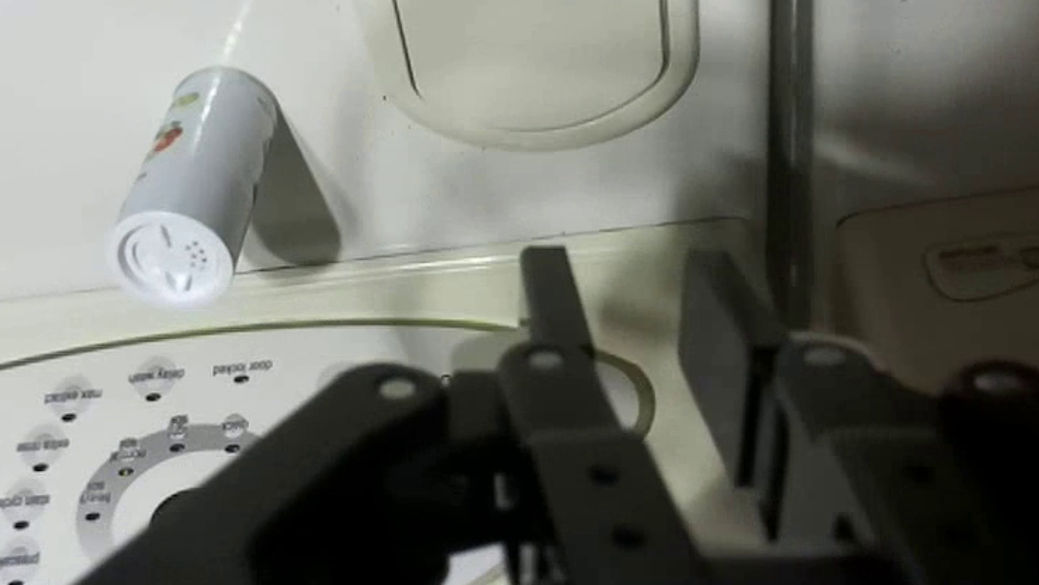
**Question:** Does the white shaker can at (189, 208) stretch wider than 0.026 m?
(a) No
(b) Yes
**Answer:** (b)

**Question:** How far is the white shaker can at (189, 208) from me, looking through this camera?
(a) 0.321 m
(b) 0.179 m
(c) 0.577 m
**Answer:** (a)

